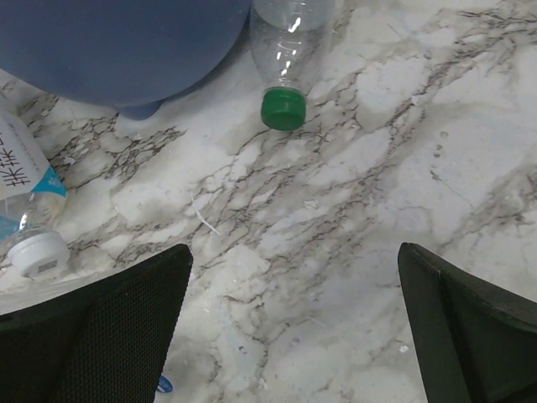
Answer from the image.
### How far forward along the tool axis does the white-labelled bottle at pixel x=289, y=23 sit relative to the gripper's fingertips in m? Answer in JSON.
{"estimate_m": 0.188}

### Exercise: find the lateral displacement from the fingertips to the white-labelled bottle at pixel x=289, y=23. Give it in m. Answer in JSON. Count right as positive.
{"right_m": -0.007}

